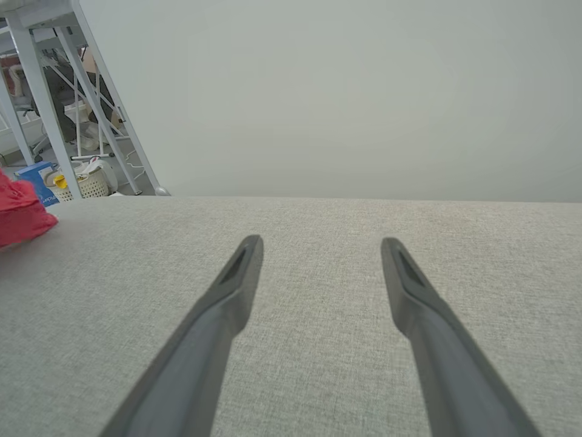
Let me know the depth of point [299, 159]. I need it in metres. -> 0.561 m
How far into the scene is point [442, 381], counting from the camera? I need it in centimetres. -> 6.0 cm
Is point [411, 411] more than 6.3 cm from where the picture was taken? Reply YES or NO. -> YES
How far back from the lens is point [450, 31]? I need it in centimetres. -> 36.1 cm
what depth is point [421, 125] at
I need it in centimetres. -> 43.9 cm
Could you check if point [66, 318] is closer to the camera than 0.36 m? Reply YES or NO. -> YES
